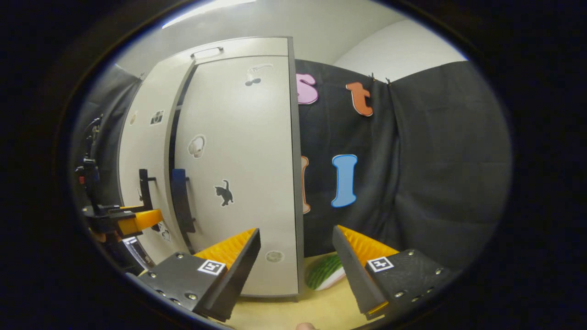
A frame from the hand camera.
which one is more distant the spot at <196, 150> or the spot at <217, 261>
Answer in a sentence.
Of the spot at <196, 150> and the spot at <217, 261>, the camera is farther from the spot at <196, 150>.
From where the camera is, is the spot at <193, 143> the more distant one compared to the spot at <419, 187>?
no
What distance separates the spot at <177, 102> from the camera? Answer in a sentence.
The depth of the spot at <177, 102> is 24.0 centimetres.
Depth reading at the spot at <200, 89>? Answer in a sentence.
The estimated depth of the spot at <200, 89> from the camera is 25.2 centimetres.
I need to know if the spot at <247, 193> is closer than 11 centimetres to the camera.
no
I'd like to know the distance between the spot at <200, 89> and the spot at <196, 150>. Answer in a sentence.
The segment joining the spot at <200, 89> and the spot at <196, 150> has a length of 17.4 centimetres.
